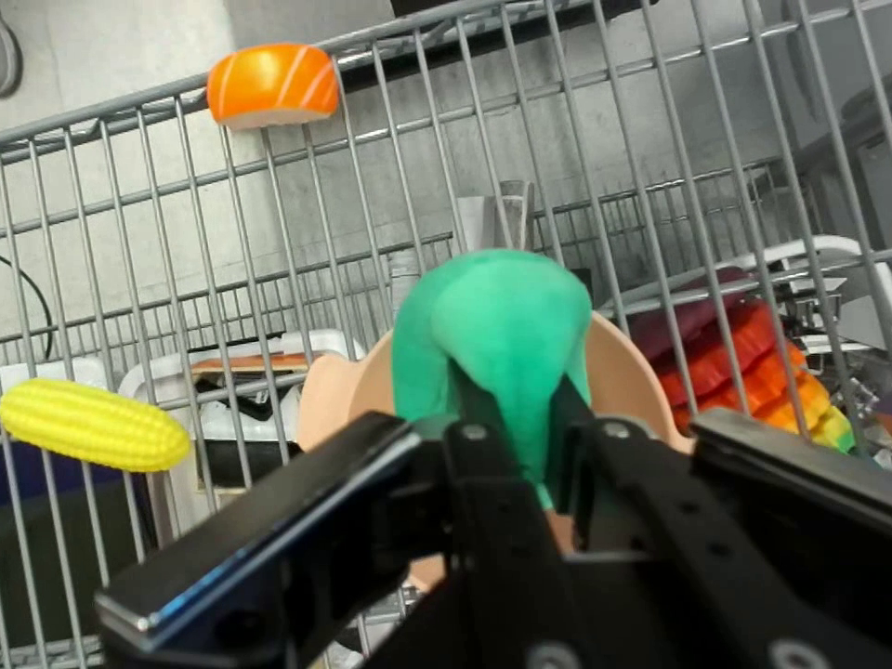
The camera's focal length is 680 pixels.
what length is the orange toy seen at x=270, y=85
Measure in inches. 2.3 inches
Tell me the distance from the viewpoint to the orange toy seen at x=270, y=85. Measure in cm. 28.9 centimeters
